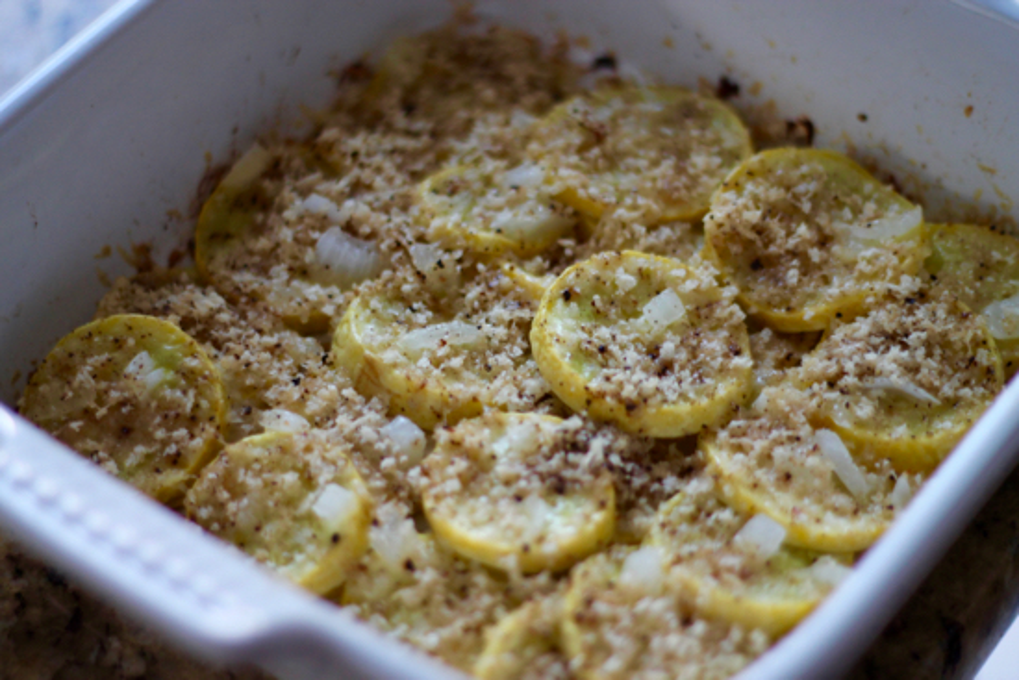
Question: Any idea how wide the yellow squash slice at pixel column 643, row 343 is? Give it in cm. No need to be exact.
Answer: I'd say 5 centimeters.

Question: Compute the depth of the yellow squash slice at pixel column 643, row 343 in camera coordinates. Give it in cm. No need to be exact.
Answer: The yellow squash slice at pixel column 643, row 343 sits about 31 centimeters away.

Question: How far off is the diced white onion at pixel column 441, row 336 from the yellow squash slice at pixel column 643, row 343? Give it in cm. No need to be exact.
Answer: Close to 4 centimeters.

